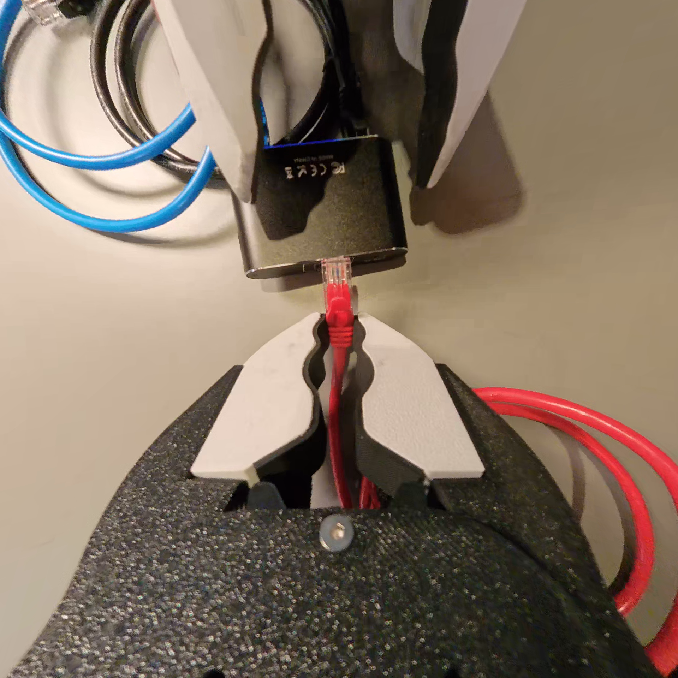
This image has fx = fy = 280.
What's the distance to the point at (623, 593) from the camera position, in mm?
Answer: Somewhere near 144 mm.
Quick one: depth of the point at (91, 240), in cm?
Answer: Close to 15.3 cm.
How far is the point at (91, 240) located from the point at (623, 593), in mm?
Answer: Approximately 331 mm.
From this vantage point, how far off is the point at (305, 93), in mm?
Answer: About 147 mm.
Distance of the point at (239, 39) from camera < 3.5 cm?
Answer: No
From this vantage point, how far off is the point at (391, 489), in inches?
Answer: Depth: 2.8 in.
